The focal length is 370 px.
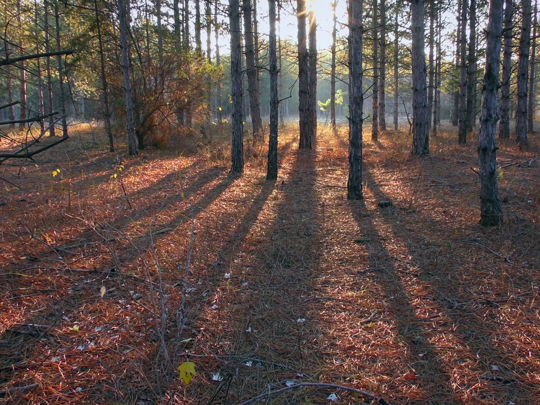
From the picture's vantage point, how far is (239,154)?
10.5 meters

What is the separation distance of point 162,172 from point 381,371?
895 cm

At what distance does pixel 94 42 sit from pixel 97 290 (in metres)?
14.0

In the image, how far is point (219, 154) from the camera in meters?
13.3

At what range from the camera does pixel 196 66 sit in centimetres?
1528

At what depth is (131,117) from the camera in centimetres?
1279

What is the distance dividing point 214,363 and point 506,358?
7.24 ft

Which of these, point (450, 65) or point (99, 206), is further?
point (450, 65)

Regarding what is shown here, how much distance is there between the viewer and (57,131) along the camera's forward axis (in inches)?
836

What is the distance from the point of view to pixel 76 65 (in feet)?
46.0

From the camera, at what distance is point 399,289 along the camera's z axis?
3844 millimetres

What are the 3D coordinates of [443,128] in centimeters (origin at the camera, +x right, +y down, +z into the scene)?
(1245, -530, 2591)

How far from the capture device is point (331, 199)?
25.1 ft

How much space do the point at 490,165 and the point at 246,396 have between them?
15.1ft

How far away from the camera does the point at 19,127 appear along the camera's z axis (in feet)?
74.9

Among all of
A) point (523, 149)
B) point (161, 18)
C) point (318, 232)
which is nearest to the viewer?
point (318, 232)

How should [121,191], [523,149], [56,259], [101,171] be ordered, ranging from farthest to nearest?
[523,149] → [101,171] → [121,191] → [56,259]

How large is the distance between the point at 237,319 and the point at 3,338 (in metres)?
1.81

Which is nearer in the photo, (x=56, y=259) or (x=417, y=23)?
(x=56, y=259)

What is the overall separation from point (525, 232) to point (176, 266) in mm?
4603

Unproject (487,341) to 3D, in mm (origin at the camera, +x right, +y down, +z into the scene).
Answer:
(1760, 1126, 2902)

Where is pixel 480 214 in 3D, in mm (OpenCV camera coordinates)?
(3284, 179, 5594)

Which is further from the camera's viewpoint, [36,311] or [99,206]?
[99,206]
